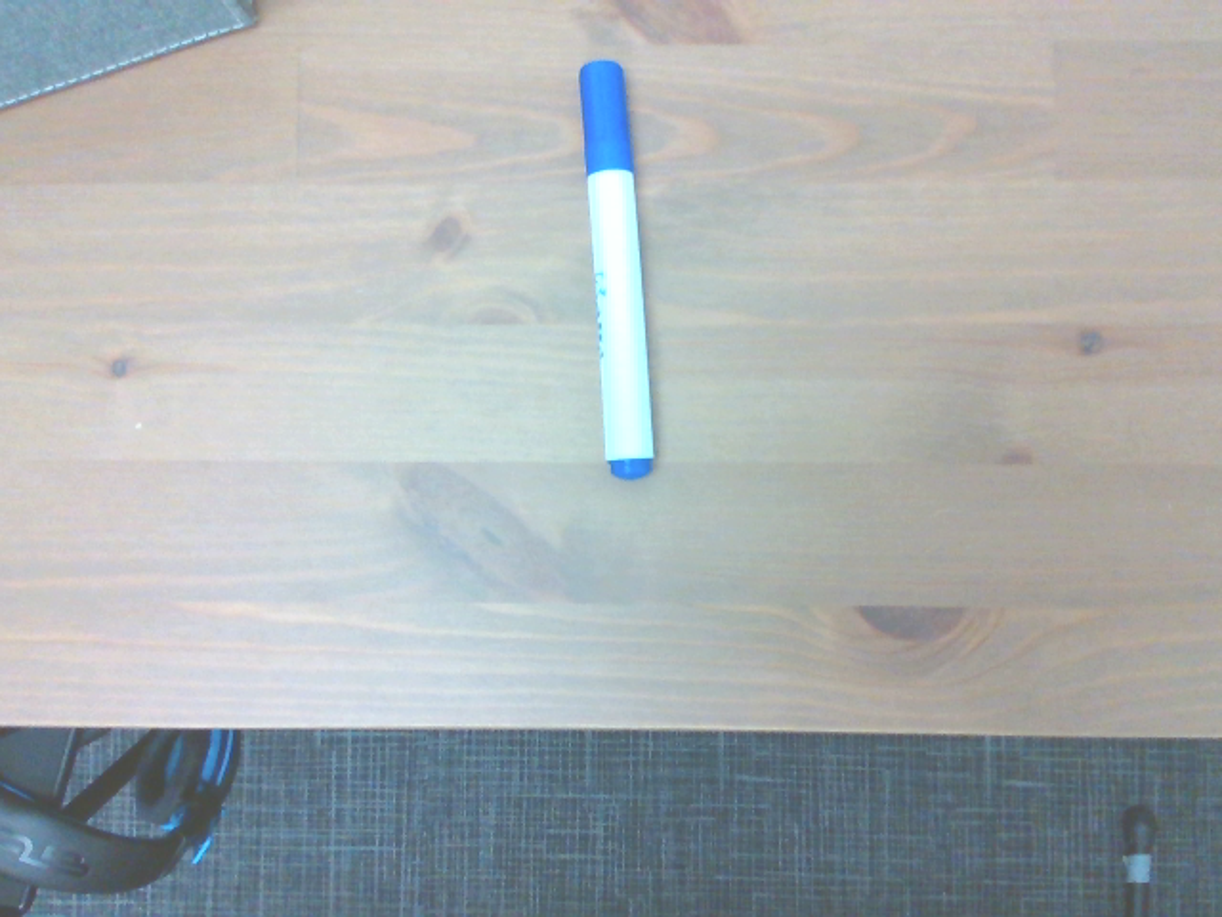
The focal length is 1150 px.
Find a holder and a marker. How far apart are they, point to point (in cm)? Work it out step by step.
Holder: at (115, 39), depth: about 38.0 cm
Marker: at (615, 268), depth: about 36.9 cm
Difference across the image: about 18.0 cm
Depth difference = 38.0 - 36.9 = 1.1 cm
Distance = sqrt(difference across the image^2 + depth difference^2) = sqrt(18.0^2 + 1.1^2) = 18.0 cm
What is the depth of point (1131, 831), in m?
1.050
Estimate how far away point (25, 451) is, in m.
0.387
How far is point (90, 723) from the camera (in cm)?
38.2
